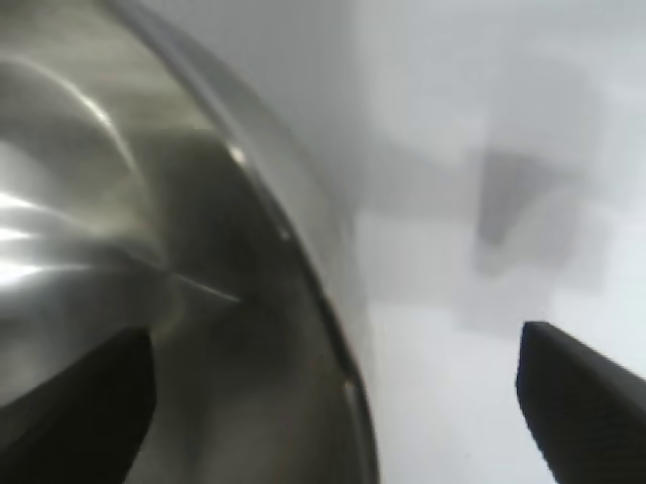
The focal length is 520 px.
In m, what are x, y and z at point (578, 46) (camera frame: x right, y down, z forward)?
(0.067, -0.049, 0.139)

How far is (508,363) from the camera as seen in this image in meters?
0.163

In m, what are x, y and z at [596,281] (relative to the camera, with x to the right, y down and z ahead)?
(0.078, 0.015, 0.151)

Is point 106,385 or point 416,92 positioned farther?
point 416,92

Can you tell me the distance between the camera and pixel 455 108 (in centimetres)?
15.1

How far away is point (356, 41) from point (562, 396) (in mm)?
109

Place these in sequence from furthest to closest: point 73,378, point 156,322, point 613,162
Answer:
point 156,322, point 613,162, point 73,378

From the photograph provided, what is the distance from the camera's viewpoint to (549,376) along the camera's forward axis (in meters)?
0.107

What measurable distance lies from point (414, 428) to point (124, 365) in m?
0.108

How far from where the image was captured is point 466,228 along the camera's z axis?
15.8 centimetres

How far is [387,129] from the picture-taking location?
158 millimetres

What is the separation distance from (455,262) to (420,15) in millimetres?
73

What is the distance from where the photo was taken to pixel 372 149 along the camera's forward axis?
0.160m

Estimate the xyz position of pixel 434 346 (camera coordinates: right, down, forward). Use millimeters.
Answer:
(35, 38, 169)

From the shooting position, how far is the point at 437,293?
0.540 ft

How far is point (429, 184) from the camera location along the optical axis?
158 millimetres

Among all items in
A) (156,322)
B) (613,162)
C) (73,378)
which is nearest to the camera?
(73,378)

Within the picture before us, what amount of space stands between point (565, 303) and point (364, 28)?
100mm

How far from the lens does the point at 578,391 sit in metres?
0.097

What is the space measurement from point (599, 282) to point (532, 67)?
0.064 meters

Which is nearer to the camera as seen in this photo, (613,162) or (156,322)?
(613,162)

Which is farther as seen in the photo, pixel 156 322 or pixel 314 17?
pixel 156 322
